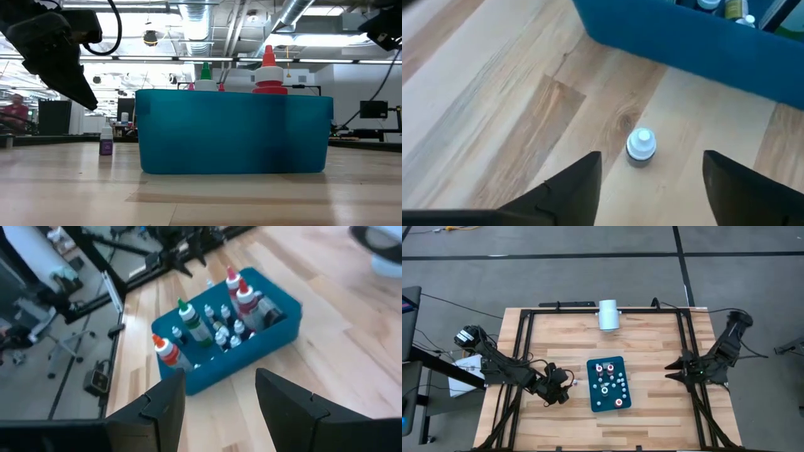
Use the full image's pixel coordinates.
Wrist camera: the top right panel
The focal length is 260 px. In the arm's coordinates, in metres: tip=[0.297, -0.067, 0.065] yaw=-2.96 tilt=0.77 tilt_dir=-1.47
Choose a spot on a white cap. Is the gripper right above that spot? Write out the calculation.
White cap: at (641, 146)
Going straight down, the gripper lands at: (637, 191)
Gap right in the picture ≈ -0.003 m
Gap up in the picture ≈ 0.018 m
Picture right, in the arm's axes = (cos(yaw), sin(yaw)) = (cos(-2.96), sin(-2.96)) = (-0.984, -0.181)
Picture up, in the arm's axes = (-sin(yaw), cos(yaw)) = (0.181, -0.984)
Move = gap right × picture right + gap up × picture up = -0.003 × (-0.984, -0.181) + 0.018 × (0.181, -0.984) = (0.006, -0.017) m
Target = tip + move = (0.297, -0.067) + (0.006, -0.017) = (0.303, -0.084) m
Length of the move = √(0.006² + (-0.017)²) = 0.018 m
Lined up (within 0.02 m)? 0.018 < 0.02, so yes
